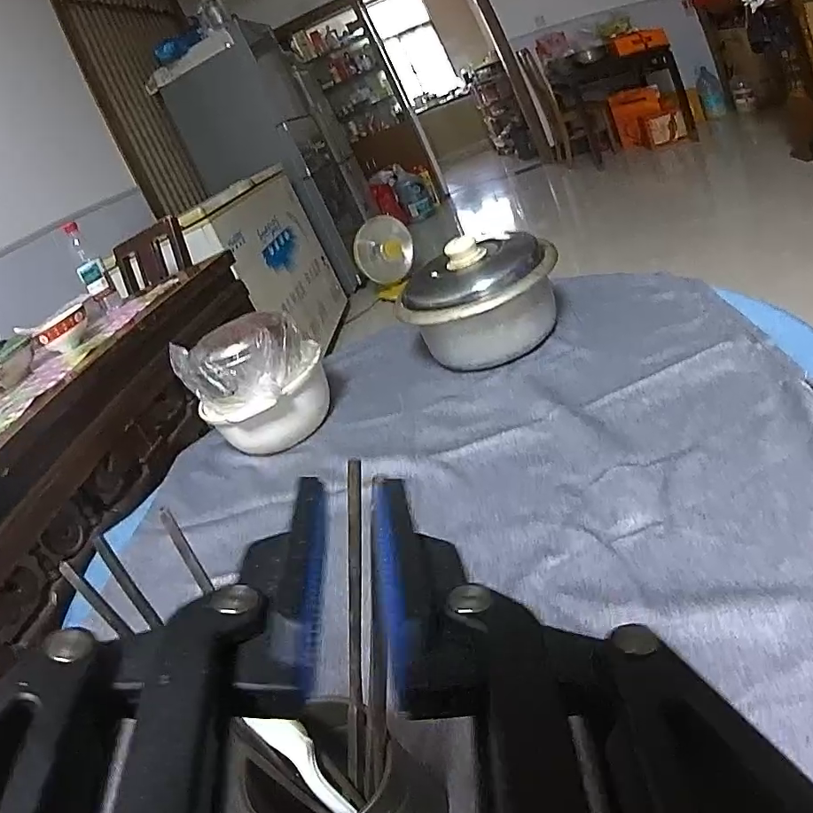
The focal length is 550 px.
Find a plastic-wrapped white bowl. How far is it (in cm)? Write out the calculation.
Location: (277, 427)
Opposite edges: (221, 434), (329, 394)
Size in pixels = sqrt((329 - 221)^2 + (434 - 394)^2) = 115 px
Actual size ≈ 14.8 cm
Depth = focal length * actual size / size in pixels = 550 * 14.8 / 115 = 70.8 cm
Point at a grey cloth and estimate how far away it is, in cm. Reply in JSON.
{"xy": [656, 471], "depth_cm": 38.2}
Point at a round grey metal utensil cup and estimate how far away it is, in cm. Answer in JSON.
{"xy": [415, 803], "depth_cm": 20.2}
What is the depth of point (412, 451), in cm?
56.7
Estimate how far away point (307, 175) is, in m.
2.964
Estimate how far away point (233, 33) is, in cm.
264.4
